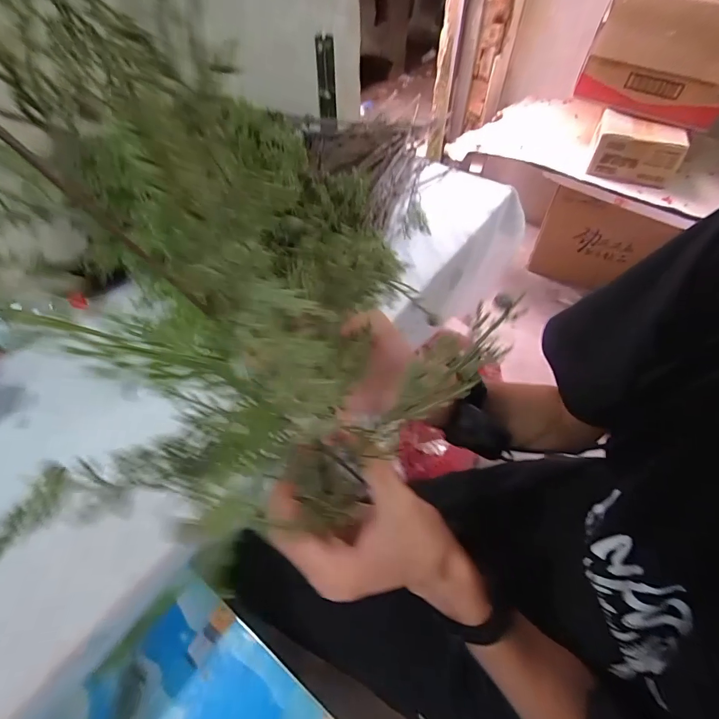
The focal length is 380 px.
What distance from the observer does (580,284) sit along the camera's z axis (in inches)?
59.92

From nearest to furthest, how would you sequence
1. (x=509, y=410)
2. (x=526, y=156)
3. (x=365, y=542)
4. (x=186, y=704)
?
(x=365, y=542) < (x=509, y=410) < (x=186, y=704) < (x=526, y=156)

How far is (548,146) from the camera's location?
1.285 meters

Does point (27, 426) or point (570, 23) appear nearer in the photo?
point (27, 426)

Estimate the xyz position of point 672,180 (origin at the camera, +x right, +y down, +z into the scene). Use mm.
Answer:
(906, -518, 1088)

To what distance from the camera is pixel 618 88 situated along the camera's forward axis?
110.8 centimetres

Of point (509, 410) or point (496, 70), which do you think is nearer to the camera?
point (509, 410)

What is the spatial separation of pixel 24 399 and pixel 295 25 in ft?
2.761

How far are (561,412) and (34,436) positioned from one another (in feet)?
2.094

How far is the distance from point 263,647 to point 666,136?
1493mm

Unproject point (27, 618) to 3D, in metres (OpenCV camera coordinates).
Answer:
(-0.345, 0.270, 0.392)

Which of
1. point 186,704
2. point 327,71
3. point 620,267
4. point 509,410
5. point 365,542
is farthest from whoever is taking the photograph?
point 620,267

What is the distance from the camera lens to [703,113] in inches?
39.93

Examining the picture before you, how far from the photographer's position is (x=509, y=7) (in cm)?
128.9

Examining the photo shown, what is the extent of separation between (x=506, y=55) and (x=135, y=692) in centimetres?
199.9

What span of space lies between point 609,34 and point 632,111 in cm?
22.6

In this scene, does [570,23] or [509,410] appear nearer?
[509,410]

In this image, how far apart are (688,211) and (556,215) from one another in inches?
15.45

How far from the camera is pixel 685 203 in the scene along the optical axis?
3.539 feet

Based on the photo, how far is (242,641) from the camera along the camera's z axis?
505mm

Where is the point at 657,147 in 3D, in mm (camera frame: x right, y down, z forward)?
(828, -589, 1046)

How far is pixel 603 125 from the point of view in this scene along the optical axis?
1142mm

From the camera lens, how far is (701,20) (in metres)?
0.943
